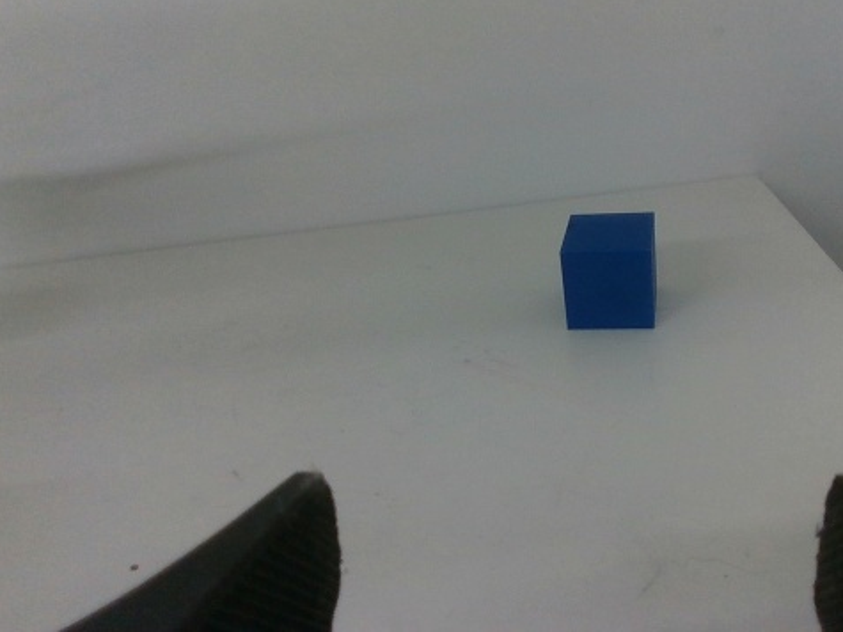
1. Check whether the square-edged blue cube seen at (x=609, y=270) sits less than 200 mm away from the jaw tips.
Nope.
